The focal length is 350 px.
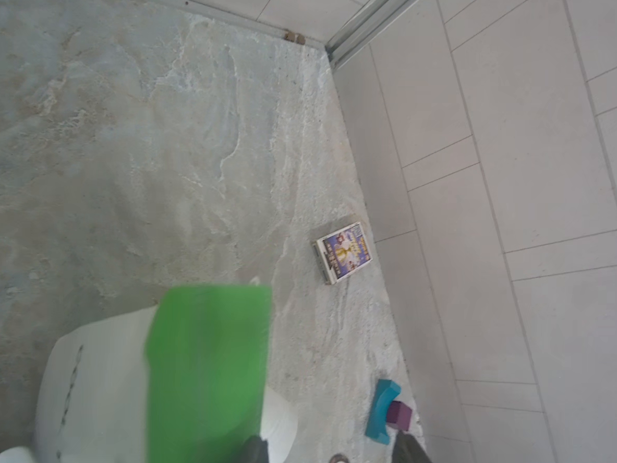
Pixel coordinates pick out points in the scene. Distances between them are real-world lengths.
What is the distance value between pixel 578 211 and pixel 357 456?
388mm

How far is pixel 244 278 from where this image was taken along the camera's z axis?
395mm

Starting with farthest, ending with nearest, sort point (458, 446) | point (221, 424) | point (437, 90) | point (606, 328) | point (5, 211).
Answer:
1. point (458, 446)
2. point (437, 90)
3. point (606, 328)
4. point (5, 211)
5. point (221, 424)

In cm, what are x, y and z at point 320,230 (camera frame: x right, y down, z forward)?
(1.8, 0.1, 48.1)

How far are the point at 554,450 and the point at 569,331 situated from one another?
6.20 inches

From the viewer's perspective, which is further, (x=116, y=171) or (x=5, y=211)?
(x=116, y=171)

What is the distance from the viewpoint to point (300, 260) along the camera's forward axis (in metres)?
0.45

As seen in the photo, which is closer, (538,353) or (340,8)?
(538,353)

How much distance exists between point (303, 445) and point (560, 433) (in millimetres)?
334

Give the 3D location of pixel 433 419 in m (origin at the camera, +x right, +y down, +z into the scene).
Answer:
(0.210, 0.295, 0.557)

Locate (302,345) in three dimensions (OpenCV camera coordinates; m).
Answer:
(-0.006, 0.132, 0.423)

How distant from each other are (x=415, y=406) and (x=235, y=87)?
20.08 inches

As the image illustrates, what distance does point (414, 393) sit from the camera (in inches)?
22.80

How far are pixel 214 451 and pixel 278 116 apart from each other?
1.424 feet

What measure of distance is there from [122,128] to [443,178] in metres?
0.40

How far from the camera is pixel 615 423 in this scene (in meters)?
0.37

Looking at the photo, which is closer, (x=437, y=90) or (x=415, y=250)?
(x=437, y=90)

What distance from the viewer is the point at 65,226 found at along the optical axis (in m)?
0.31

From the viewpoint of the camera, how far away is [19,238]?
0.938 ft

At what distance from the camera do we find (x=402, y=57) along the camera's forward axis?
0.52m

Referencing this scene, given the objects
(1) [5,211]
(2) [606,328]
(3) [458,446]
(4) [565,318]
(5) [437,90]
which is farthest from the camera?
(3) [458,446]

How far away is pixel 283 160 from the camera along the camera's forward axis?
18.34 inches

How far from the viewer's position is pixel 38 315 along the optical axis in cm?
28.2
